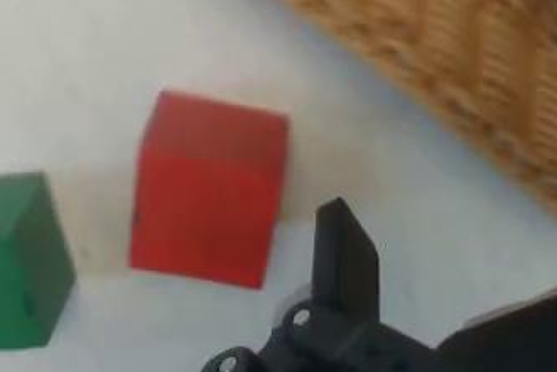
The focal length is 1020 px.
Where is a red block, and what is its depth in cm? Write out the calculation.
Pixel: (211, 161)
Opposite edges: (193, 276), (223, 103)
Span in pixels = sqrt((223 - 193)**2 + (276 - 103)**2) = 176 px
Real span ~ 6.5 cm
Distance = focal length * real span / span in pixels = 1020 * 6.5 / 176 = 37.7 cm
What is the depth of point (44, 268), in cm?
39.7
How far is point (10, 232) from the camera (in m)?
0.367
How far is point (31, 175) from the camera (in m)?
0.402
